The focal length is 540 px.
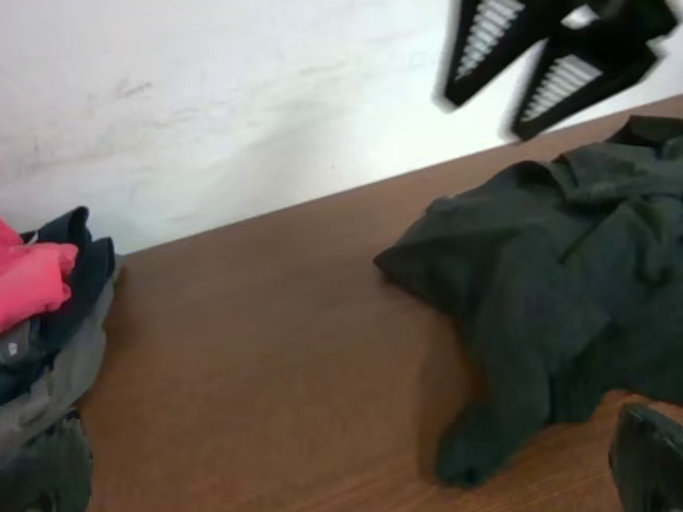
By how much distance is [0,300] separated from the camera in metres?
0.375

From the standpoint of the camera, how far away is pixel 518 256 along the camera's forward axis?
382 mm

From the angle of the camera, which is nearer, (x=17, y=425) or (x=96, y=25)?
(x=17, y=425)

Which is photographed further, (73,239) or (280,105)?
(280,105)

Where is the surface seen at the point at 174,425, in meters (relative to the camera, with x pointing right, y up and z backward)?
(-0.110, -0.111, -0.359)

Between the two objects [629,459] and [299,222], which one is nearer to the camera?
[629,459]

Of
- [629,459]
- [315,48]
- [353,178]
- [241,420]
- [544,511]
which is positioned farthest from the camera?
[353,178]

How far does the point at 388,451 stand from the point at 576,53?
249 millimetres

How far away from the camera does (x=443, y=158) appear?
2.166ft

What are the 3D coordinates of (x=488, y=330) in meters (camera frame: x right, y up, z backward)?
(0.097, -0.049, -0.356)

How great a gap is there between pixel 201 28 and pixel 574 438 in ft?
1.593

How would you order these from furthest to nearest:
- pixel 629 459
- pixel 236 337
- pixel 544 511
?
pixel 236 337
pixel 544 511
pixel 629 459

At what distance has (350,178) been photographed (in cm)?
64.2

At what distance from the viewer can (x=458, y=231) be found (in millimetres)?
419

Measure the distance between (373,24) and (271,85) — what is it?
12.9 centimetres

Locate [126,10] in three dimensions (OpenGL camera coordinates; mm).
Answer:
(-205, 234, -511)

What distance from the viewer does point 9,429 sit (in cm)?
35.3

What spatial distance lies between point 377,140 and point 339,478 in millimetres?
423

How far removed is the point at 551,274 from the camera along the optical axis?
372mm

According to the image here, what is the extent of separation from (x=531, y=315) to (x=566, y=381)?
0.054 m

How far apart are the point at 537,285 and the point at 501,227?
0.179 ft

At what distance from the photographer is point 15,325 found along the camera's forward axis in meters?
0.382

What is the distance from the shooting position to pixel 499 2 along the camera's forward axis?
249 mm
